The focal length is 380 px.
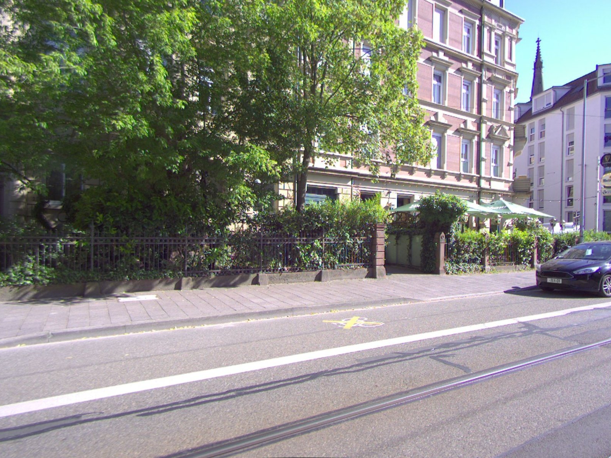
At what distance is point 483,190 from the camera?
24181 millimetres

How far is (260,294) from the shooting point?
8.40 meters

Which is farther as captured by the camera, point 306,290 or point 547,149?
point 547,149

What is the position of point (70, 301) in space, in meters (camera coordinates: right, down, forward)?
(-4.59, 1.35, 7.33)

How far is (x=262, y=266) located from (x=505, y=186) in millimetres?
21575

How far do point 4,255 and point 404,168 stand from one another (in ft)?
59.1

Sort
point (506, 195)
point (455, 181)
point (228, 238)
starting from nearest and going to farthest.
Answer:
1. point (228, 238)
2. point (455, 181)
3. point (506, 195)

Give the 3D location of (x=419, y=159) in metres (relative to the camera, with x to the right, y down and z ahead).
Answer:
(3.62, -2.12, 11.94)

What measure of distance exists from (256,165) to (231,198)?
3.66ft

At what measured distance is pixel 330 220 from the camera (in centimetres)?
1141

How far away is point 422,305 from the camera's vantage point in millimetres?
8195

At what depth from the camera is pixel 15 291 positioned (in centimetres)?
738

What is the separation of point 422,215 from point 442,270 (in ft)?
6.59

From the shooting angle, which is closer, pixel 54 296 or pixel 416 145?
pixel 54 296

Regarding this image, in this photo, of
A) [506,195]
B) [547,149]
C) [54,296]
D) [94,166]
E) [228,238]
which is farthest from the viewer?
[547,149]

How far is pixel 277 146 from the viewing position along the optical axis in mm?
9826

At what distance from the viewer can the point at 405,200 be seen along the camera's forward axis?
21304mm

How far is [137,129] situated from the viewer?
6.77 meters

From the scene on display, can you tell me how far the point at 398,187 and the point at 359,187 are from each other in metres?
2.68

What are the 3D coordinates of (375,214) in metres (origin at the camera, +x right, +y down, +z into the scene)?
(2.19, -0.45, 11.83)

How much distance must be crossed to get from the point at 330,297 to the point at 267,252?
8.82 feet

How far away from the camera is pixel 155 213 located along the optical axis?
30.1 feet

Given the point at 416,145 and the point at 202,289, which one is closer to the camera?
the point at 202,289
